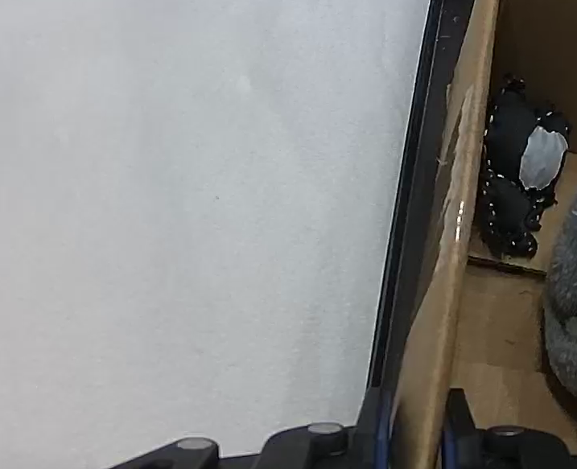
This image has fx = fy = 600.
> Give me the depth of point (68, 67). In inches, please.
12.9
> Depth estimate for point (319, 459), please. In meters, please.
0.097
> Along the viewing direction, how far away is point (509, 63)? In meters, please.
0.209
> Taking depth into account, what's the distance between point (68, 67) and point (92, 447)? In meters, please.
0.215
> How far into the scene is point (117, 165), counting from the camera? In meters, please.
0.282
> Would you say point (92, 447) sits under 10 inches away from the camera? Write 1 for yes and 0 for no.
1
